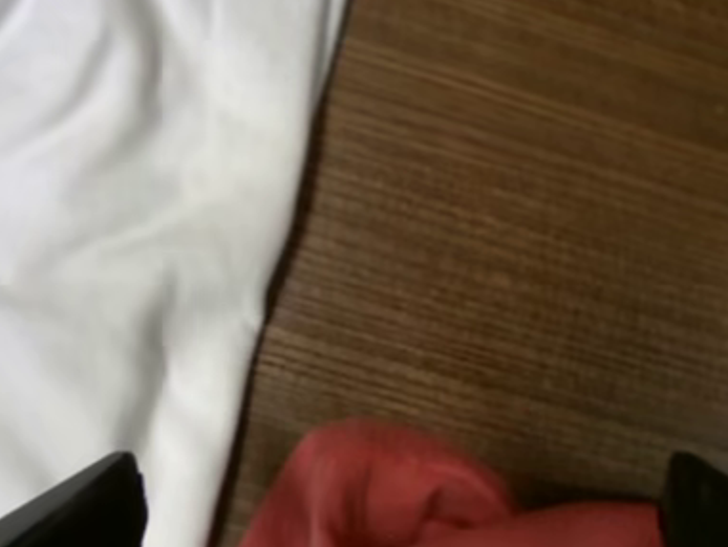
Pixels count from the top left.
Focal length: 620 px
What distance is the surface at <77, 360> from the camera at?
133 mm
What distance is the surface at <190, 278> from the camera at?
137 mm
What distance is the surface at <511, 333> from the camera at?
143 mm
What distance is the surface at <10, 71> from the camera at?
138 mm
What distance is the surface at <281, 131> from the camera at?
141 mm
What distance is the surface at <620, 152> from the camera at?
149 mm
